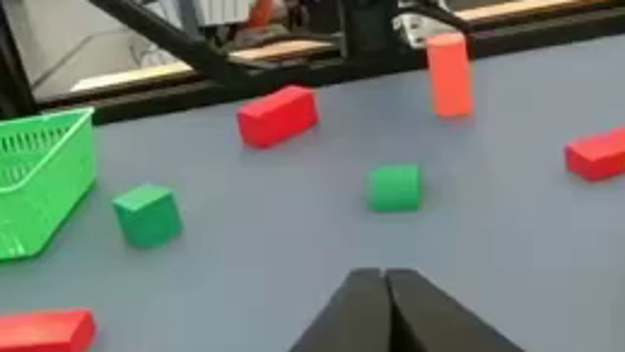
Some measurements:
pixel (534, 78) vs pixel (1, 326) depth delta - 215 mm
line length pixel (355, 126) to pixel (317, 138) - 33 mm
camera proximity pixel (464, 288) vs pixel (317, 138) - pixel (464, 288)
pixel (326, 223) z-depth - 479 mm
